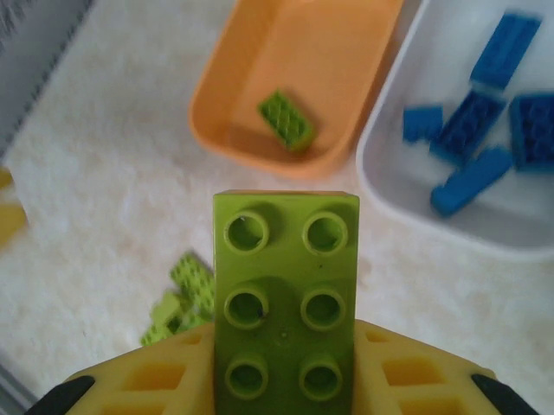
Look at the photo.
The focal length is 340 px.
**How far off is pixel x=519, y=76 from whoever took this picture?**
Depth: 306 millimetres.

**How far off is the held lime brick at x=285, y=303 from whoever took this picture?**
Depth: 73 millimetres.

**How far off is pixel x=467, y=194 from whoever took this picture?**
Depth: 267 millimetres.

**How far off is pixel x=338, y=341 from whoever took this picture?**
Depth: 74 millimetres.

